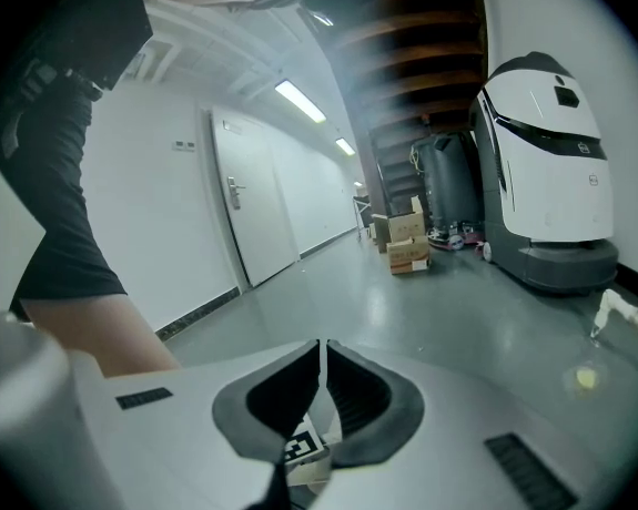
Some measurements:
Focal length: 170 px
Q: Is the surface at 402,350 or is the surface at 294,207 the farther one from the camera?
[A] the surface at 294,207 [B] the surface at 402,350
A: A
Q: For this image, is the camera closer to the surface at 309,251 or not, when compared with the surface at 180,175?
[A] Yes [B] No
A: B
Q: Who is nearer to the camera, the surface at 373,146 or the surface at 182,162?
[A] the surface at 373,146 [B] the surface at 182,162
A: B
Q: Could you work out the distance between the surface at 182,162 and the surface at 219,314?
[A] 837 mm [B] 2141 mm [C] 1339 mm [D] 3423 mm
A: C
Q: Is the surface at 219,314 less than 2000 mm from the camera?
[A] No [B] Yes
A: B
